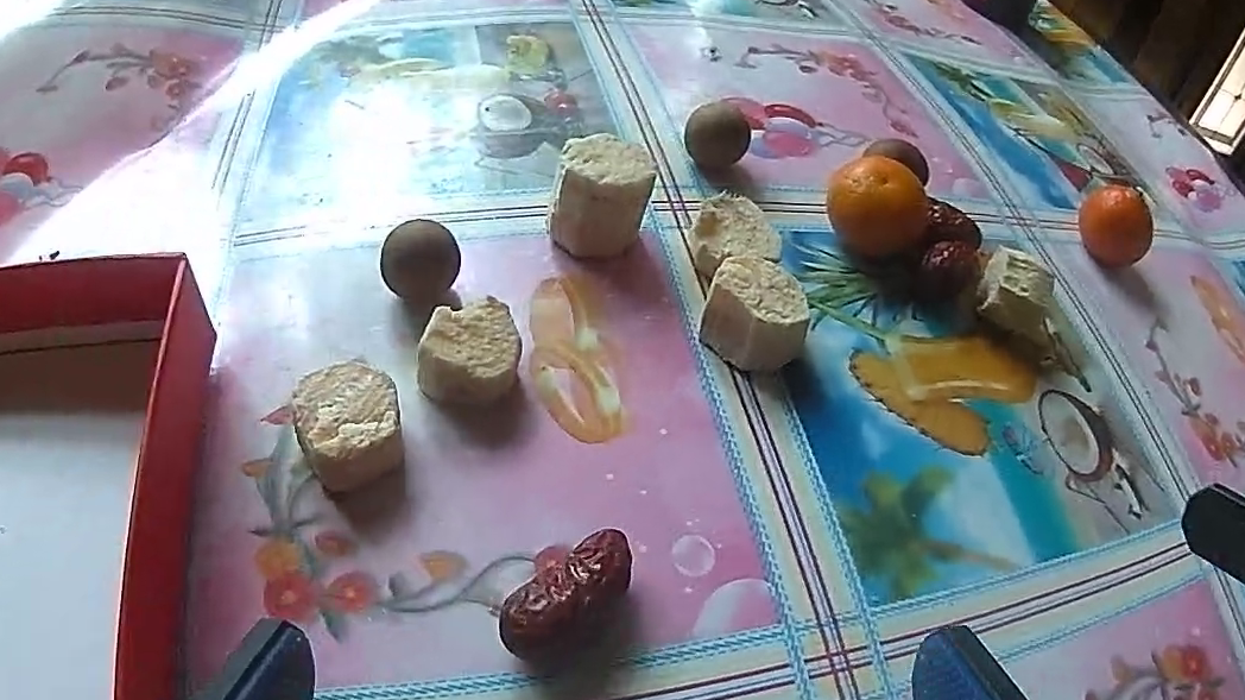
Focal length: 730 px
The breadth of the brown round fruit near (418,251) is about 2 cm.
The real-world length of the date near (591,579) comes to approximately 3 cm.
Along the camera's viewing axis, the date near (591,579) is 14 cm out.
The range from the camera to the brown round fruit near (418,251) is 18 cm.
